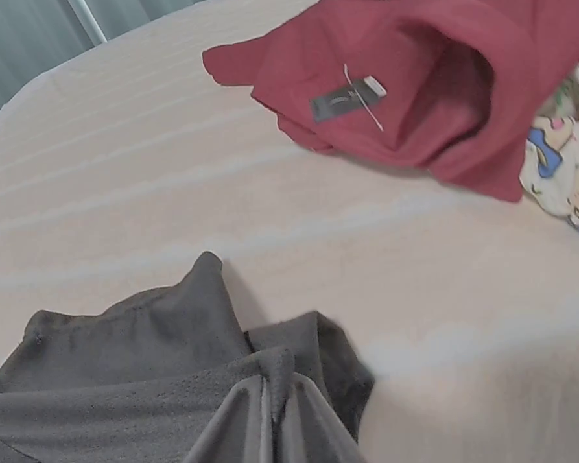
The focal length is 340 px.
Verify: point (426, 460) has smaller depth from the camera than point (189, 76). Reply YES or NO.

YES

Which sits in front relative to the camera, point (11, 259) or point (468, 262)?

point (468, 262)

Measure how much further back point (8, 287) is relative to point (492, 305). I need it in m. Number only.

0.098

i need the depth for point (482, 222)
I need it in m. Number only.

0.155

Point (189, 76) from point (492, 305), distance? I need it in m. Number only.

0.431

